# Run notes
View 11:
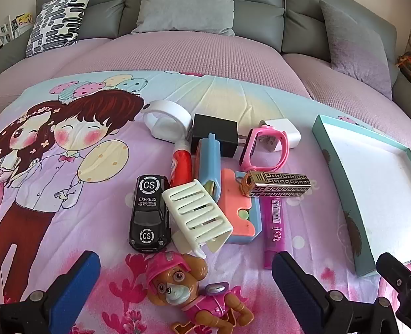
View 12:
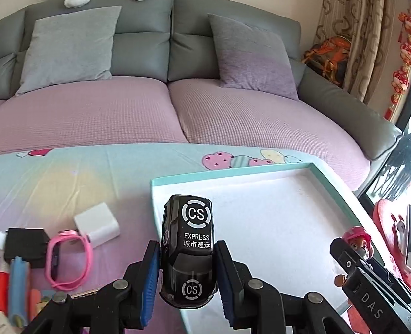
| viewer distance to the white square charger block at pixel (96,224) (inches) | 7.2 |
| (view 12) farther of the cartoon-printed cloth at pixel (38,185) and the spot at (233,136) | spot at (233,136) |
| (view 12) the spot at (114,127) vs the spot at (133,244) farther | spot at (114,127) |
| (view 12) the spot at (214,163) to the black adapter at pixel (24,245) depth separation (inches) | 7.9 |
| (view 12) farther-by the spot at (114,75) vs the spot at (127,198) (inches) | 18.4 |
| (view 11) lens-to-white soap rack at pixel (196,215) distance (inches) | 5.2 |
